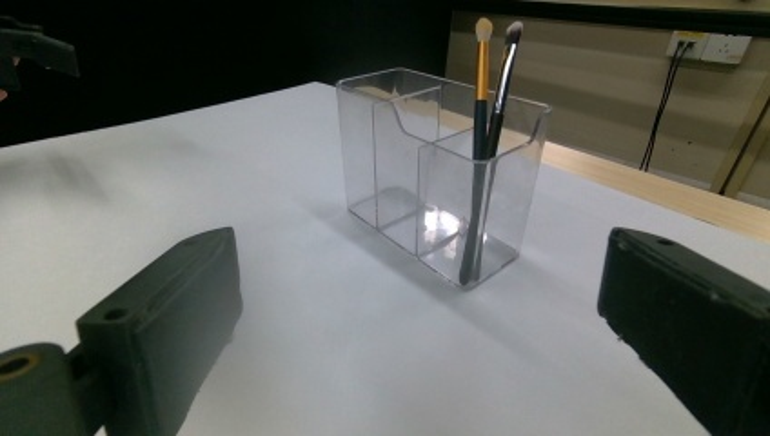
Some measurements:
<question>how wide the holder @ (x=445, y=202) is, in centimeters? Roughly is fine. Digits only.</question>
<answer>13</answer>
